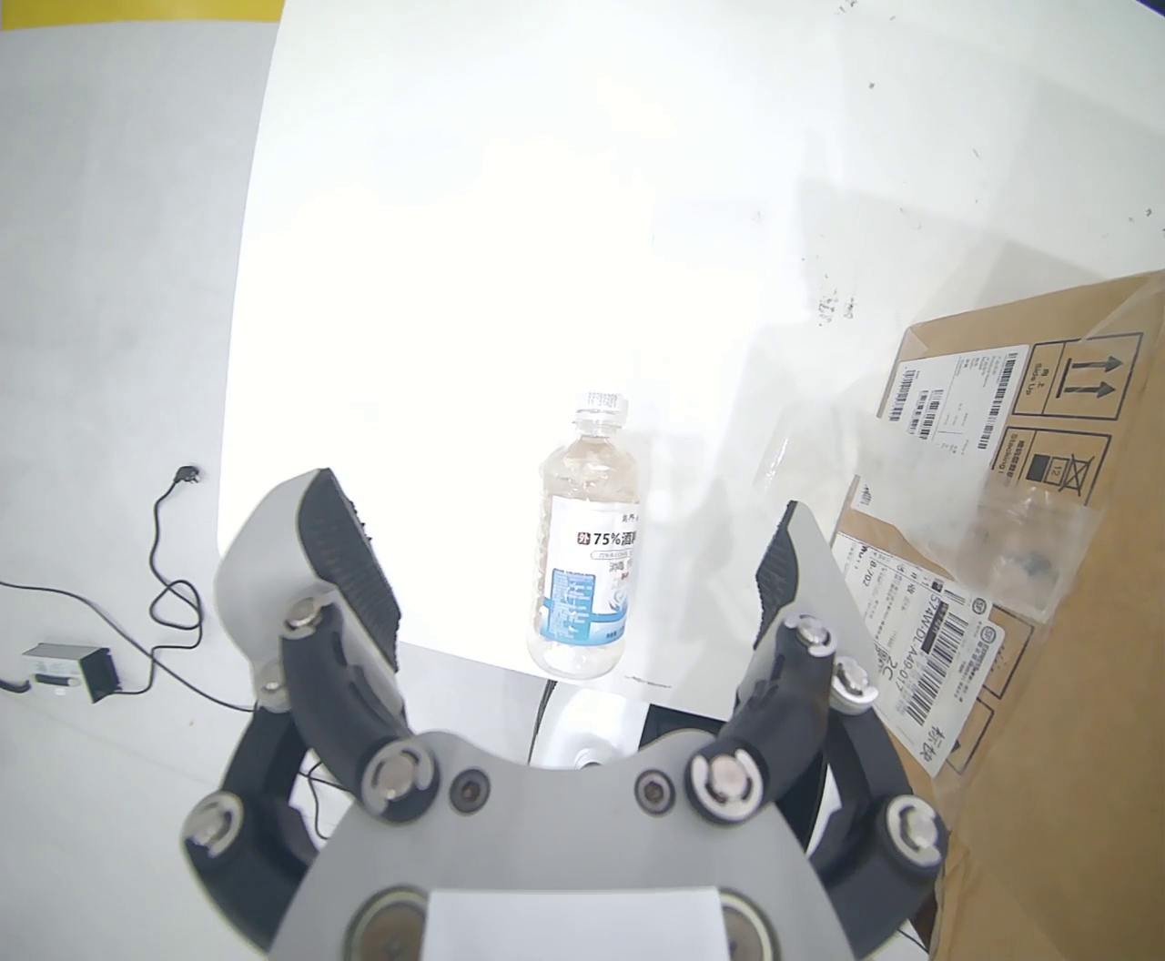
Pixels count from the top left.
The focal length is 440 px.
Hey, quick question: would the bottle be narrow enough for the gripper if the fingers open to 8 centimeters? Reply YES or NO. YES
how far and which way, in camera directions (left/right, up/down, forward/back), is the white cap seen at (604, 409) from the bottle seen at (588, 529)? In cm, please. right: 1.0, up: 7.1, forward: 0.7
